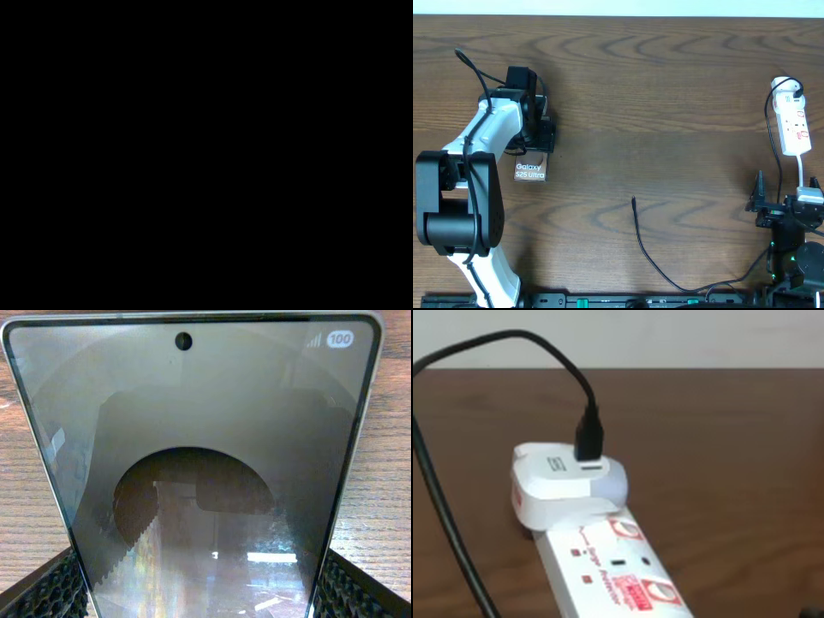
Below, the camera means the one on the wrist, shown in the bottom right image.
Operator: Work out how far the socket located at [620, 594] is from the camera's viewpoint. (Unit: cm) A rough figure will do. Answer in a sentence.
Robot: The socket located at [620, 594] has a depth from the camera of 31 centimetres.
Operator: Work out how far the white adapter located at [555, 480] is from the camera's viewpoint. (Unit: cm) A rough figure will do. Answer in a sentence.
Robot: The white adapter located at [555, 480] has a depth from the camera of 34 centimetres.
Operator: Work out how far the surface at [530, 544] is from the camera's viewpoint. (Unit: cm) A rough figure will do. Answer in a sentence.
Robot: The surface at [530, 544] has a depth from the camera of 37 centimetres.
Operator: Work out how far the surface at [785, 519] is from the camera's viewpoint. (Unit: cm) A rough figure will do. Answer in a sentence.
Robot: The surface at [785, 519] has a depth from the camera of 46 centimetres.
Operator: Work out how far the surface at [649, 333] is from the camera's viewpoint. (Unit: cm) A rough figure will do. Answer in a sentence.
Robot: The surface at [649, 333] has a depth from the camera of 66 centimetres.
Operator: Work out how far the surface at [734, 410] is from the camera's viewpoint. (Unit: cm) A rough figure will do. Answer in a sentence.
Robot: The surface at [734, 410] has a depth from the camera of 62 centimetres.
